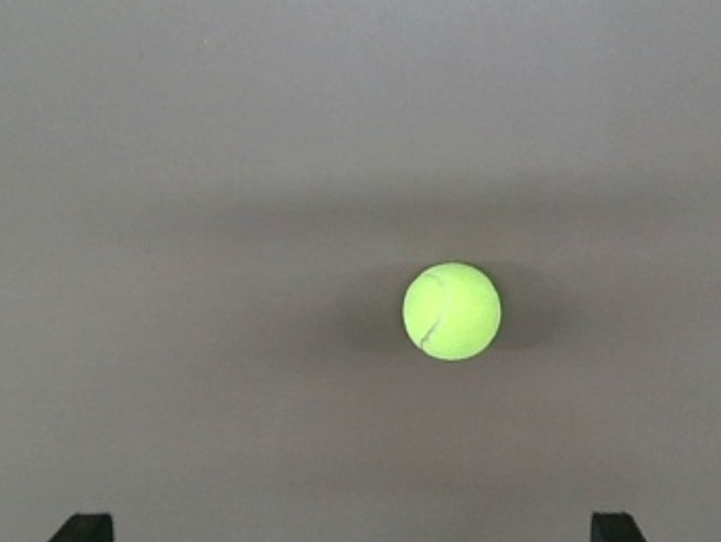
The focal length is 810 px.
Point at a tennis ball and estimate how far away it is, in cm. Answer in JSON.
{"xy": [453, 307], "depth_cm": 51.0}
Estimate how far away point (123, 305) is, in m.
0.598
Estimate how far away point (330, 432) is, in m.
0.612
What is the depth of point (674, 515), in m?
0.612
